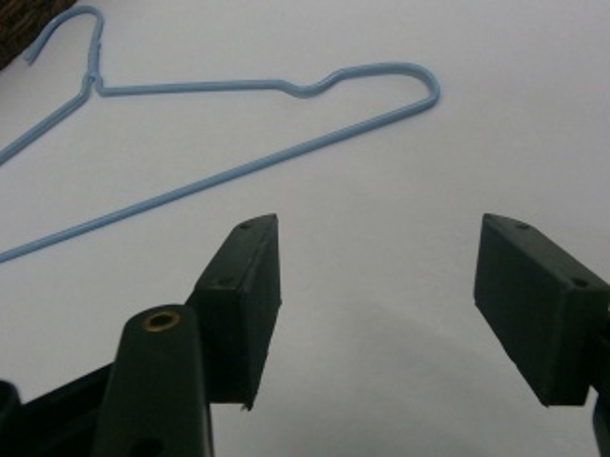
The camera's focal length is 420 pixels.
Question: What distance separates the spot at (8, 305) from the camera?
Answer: The camera is 23.2 cm from the spot at (8, 305).

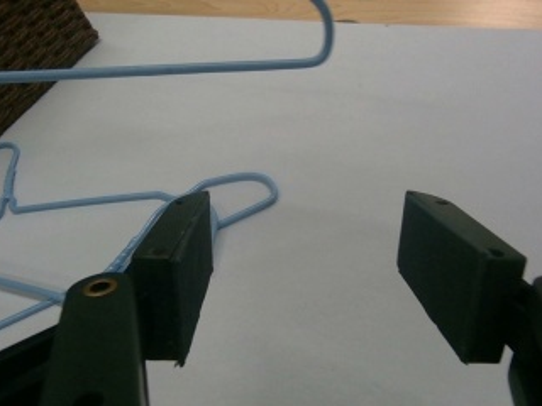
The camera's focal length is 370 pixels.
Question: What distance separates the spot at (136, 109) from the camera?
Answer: The camera is 33.9 cm from the spot at (136, 109).

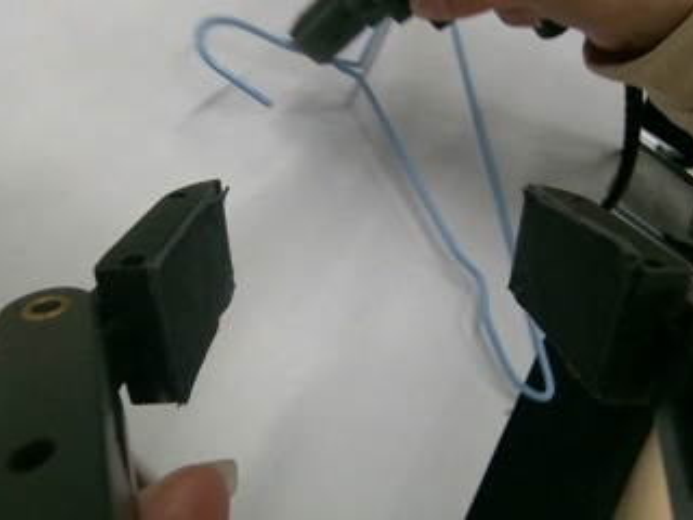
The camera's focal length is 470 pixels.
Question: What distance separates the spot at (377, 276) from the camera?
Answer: The camera is 25.8 cm from the spot at (377, 276).

